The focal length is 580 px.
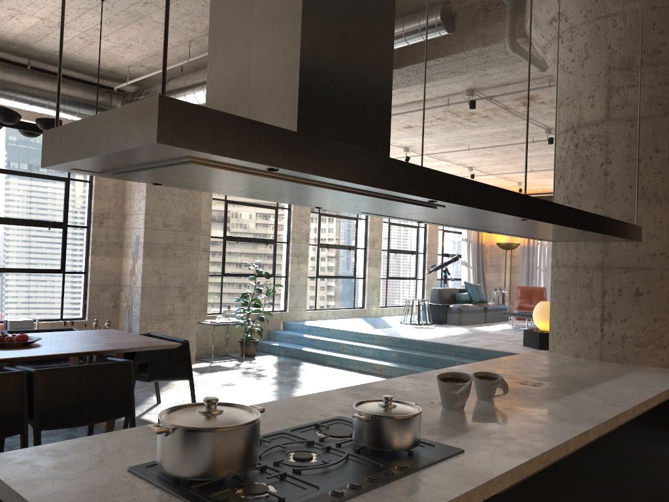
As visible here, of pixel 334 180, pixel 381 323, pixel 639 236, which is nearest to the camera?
pixel 334 180

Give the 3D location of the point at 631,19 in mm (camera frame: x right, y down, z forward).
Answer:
(1855, -1443, 3620)

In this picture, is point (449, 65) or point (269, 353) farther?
point (269, 353)

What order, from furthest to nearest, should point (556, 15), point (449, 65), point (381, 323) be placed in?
point (381, 323) > point (449, 65) > point (556, 15)

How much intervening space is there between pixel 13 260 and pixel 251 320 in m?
3.41

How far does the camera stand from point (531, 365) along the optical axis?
3.45 meters

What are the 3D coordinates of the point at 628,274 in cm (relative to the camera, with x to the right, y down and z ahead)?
(184, 15, 363)

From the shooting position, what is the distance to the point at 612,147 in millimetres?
3724

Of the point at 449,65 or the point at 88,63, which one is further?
the point at 88,63

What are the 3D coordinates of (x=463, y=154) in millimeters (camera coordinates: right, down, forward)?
(2394, -1788, 10748)

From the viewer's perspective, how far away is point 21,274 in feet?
24.0

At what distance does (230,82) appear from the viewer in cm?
161

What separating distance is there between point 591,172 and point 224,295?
6917mm

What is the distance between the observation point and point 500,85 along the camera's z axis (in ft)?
21.8

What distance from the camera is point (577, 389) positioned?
275 cm

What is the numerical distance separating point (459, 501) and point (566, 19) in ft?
11.5

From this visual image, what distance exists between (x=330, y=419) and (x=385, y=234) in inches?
431

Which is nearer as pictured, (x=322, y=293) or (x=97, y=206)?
(x=97, y=206)

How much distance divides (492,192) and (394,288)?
11.2 meters

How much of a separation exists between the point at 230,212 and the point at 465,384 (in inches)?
312

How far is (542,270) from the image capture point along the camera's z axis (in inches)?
599

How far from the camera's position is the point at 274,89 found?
149 centimetres

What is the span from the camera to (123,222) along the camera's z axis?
8233mm
